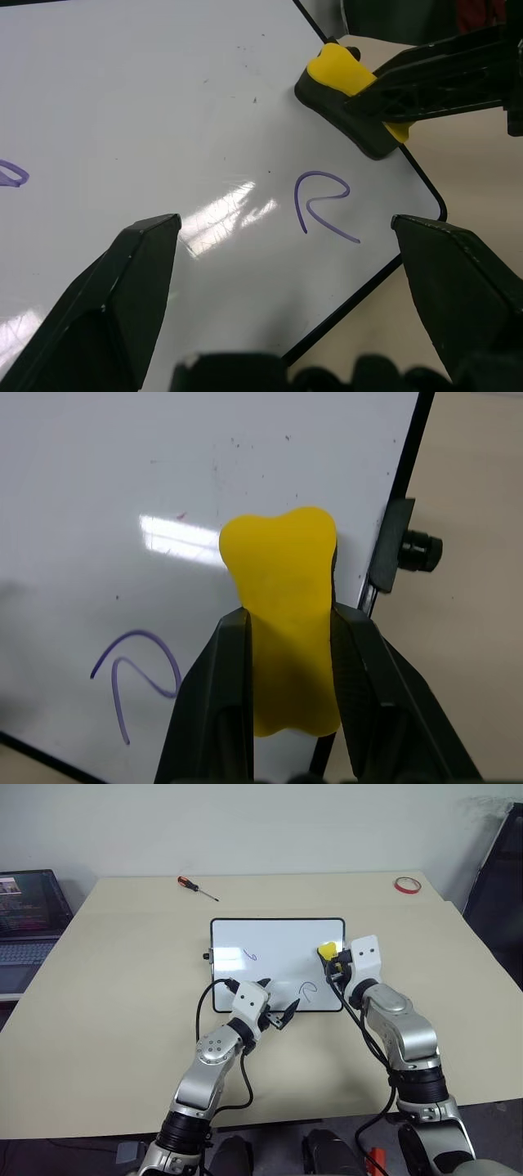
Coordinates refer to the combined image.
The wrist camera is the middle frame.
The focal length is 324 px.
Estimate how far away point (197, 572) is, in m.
0.12
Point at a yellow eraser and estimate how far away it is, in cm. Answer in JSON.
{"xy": [281, 580], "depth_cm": 9.6}
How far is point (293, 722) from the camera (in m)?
0.10
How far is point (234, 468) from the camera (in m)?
0.12
